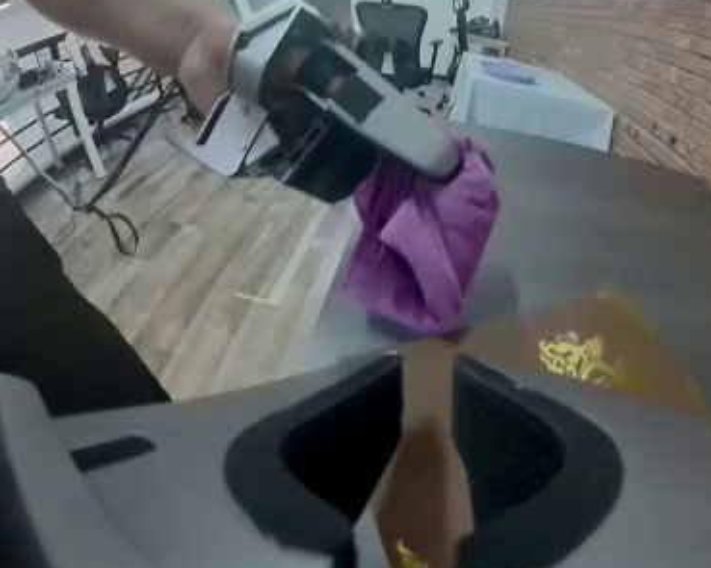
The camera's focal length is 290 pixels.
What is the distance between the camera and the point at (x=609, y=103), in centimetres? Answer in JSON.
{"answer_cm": 70.3}

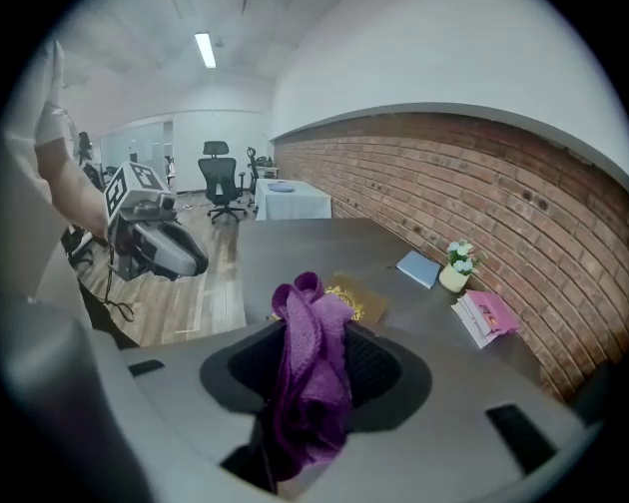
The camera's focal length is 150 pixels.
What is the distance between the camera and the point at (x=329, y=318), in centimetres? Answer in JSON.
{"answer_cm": 9.2}

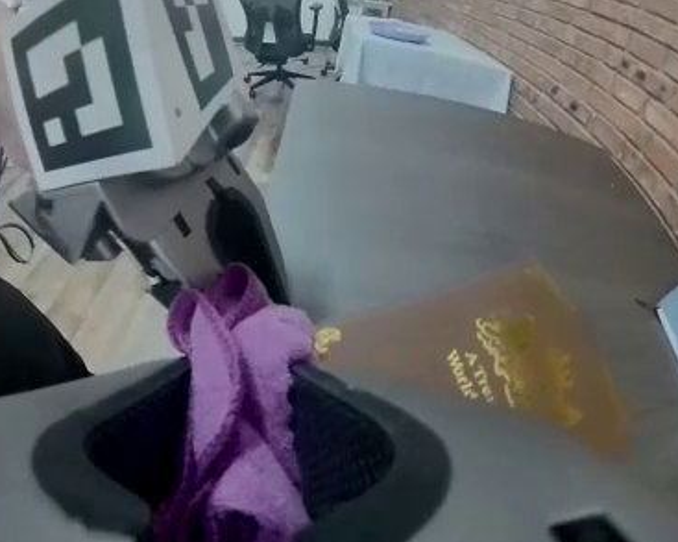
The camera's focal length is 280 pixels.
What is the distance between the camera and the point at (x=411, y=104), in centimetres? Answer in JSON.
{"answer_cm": 46.5}

